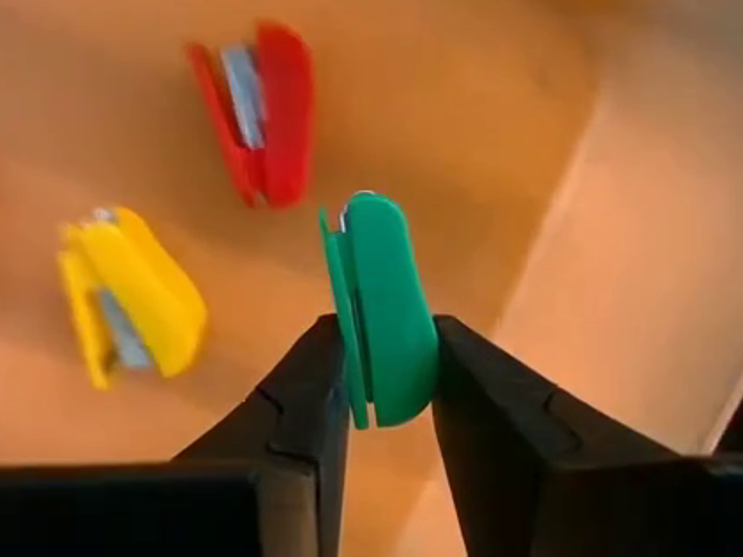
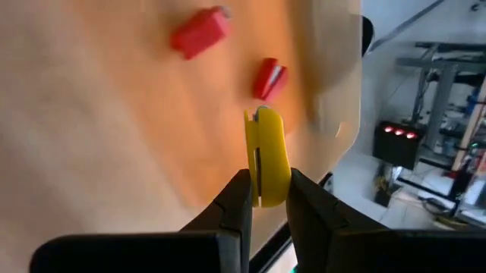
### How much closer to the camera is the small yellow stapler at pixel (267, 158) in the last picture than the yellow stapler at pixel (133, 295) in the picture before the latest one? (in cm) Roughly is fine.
3

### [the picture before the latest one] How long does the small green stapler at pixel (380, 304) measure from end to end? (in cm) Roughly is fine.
4

